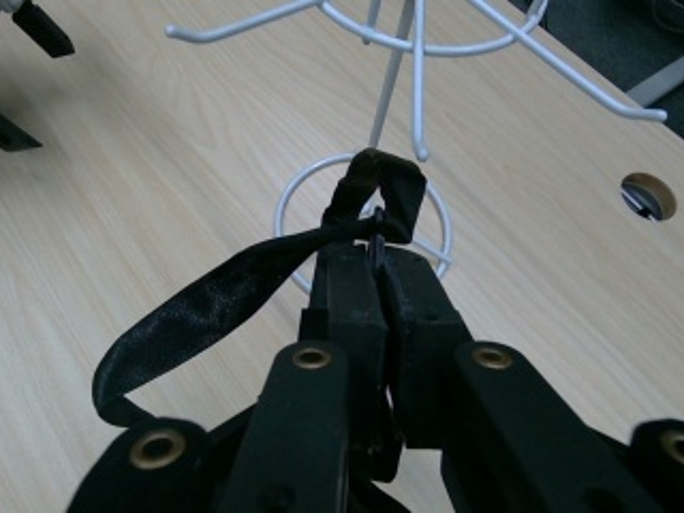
**Looking at this photo, what's the depth of point (x=375, y=385)?**
In this image, the depth of point (x=375, y=385) is roughly 3in.

**Looking at this photo, what's the depth of point (x=573, y=99)?**
In this image, the depth of point (x=573, y=99) is roughly 17in.

**Looking at this photo, what's the depth of point (x=420, y=353)?**
In this image, the depth of point (x=420, y=353) is roughly 3in.

